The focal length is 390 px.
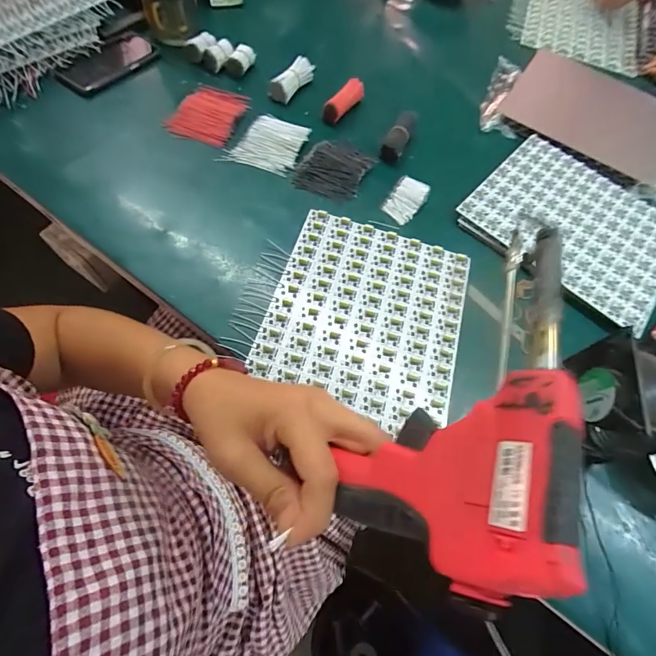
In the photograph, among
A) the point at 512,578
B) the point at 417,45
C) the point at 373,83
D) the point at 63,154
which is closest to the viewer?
the point at 512,578

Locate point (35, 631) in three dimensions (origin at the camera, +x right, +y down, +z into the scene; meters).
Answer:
(-0.256, 0.265, 0.338)

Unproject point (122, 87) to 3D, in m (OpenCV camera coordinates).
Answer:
(-0.332, -0.389, 0.623)

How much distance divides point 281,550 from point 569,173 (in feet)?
2.317

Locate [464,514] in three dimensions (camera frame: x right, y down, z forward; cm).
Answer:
(5.5, 7.5, 15.5)

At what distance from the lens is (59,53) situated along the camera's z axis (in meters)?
0.610

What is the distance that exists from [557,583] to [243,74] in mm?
782

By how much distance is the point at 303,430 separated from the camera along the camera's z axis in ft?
0.680

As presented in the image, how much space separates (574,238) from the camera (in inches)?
22.66

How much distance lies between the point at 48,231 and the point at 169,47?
0.388 m

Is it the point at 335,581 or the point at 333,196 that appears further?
the point at 333,196

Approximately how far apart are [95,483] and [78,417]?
0.187ft

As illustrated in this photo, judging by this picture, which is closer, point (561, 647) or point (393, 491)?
point (393, 491)

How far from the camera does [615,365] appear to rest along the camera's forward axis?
413 millimetres

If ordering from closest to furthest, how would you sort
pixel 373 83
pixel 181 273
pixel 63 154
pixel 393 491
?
pixel 393 491, pixel 181 273, pixel 63 154, pixel 373 83

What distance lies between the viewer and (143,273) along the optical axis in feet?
1.594

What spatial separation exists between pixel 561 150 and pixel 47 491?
816mm

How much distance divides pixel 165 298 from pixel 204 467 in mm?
210

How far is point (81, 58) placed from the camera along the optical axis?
62.5 cm

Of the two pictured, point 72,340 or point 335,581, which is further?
point 335,581

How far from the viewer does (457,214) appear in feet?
1.922

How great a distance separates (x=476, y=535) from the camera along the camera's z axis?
0.484 ft

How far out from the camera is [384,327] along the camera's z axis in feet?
1.632
